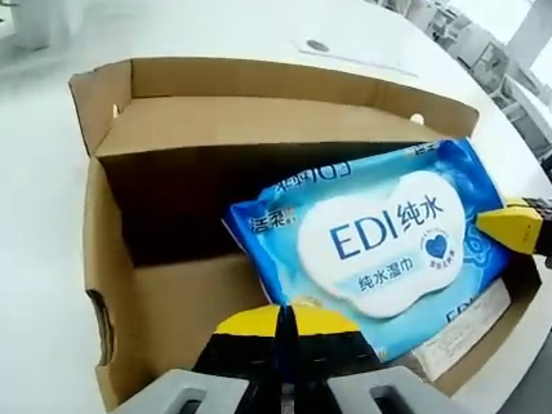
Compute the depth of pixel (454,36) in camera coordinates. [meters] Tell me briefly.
Approximately 3.241 m.
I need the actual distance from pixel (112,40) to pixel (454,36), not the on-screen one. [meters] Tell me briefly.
Roughly 5.159 m in a straight line.
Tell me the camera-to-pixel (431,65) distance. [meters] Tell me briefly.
The depth is 0.572 m.
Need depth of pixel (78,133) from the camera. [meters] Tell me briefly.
Somewhere near 0.207 m.
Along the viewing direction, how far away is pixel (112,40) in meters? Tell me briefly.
About 0.294 m.
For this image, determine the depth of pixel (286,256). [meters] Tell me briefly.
Its depth is about 0.129 m.
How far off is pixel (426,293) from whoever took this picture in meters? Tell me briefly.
Pixel (426,293) sits about 0.127 m away.
